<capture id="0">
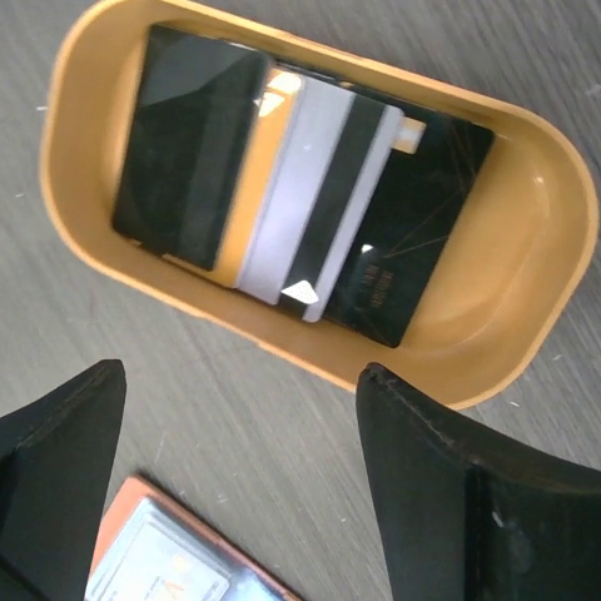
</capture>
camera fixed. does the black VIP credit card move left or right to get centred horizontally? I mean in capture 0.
right
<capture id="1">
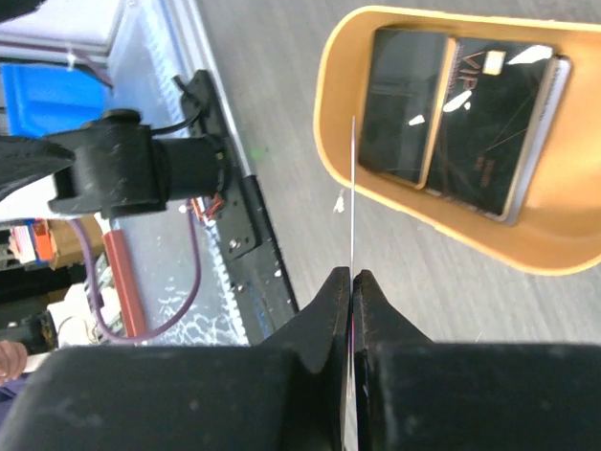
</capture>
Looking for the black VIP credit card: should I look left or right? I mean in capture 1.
right
